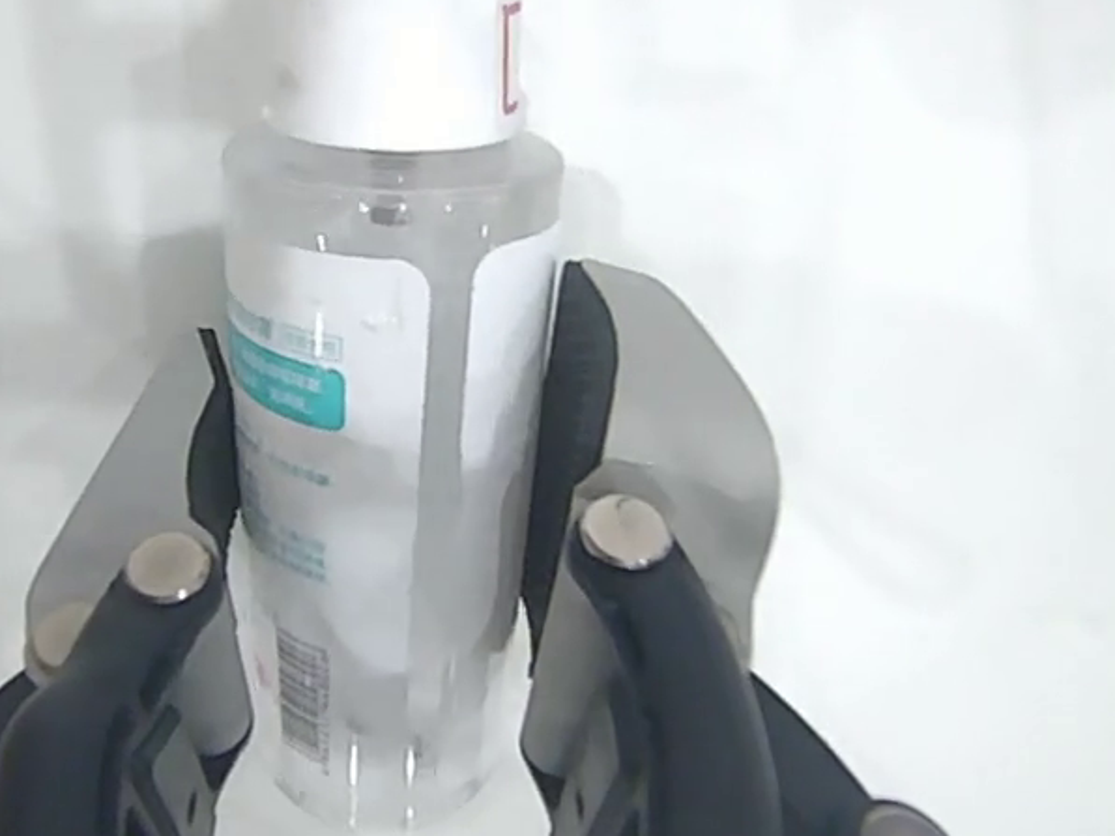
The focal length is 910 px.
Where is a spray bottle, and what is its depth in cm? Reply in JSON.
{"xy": [395, 197], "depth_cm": 8.7}
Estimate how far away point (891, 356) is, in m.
0.144
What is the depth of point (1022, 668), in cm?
17.2
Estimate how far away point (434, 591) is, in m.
0.103
